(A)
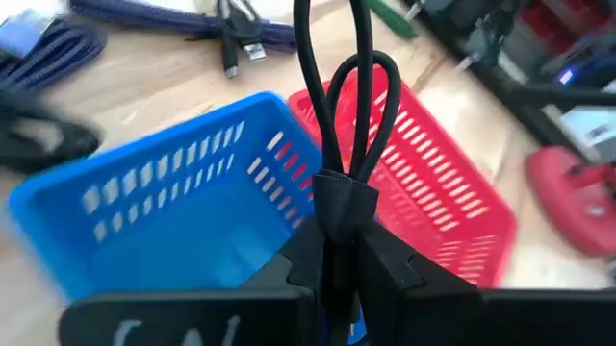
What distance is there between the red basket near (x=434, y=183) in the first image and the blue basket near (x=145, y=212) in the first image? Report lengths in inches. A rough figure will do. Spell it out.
Eight inches
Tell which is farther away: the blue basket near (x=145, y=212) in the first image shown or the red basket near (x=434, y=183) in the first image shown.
The red basket
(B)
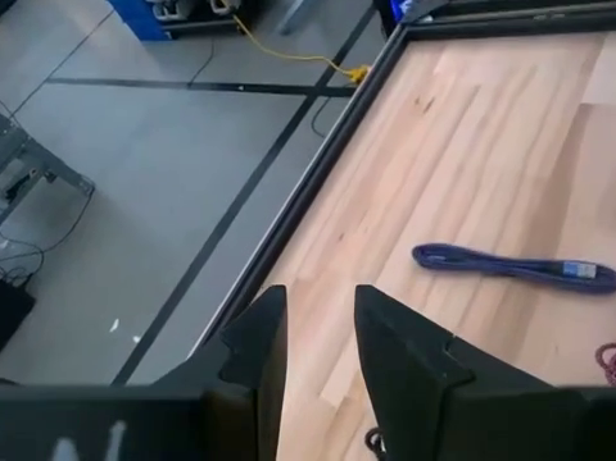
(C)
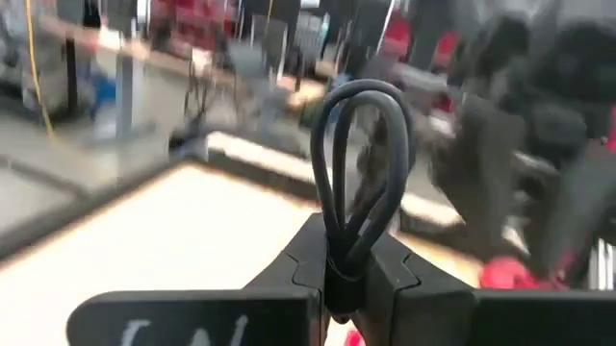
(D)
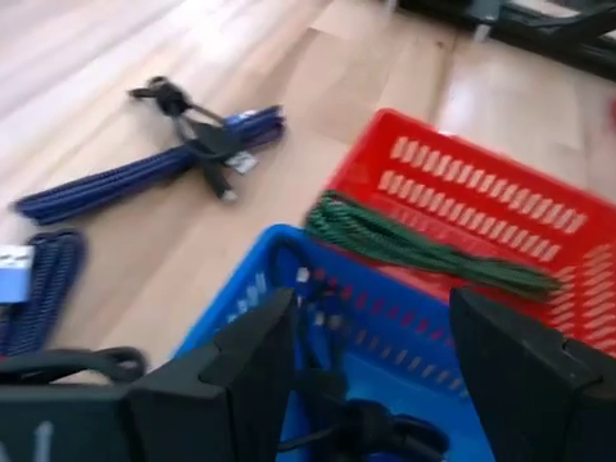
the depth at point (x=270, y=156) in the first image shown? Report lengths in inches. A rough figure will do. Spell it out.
Seven inches
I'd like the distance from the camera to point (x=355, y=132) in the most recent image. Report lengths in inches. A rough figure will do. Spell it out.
Thirteen inches
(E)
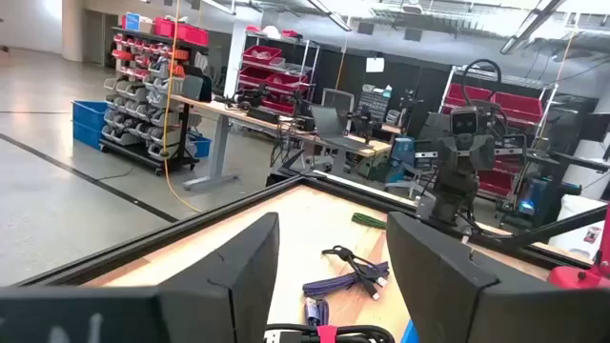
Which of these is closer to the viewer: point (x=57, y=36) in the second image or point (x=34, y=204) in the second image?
Point (x=34, y=204) in the second image
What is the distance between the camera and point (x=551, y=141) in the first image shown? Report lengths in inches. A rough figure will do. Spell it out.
Eighteen inches
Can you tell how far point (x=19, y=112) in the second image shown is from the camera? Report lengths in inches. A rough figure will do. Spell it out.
One hundred fifty-two inches
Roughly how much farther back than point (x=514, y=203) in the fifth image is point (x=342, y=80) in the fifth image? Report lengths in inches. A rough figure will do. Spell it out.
Forty-eight inches
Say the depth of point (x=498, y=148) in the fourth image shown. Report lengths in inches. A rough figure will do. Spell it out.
Thirteen inches
